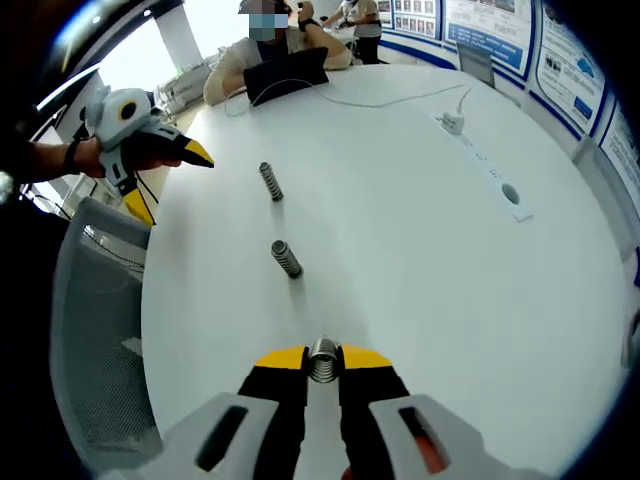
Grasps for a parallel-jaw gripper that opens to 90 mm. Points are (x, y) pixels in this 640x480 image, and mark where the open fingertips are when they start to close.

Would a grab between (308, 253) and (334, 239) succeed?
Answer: No

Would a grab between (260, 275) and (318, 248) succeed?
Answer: Yes

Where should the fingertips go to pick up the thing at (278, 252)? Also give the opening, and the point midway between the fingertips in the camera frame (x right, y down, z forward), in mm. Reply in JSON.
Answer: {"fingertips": [[271, 261], [308, 263]], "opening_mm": 35, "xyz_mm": [-32, 13, 189]}

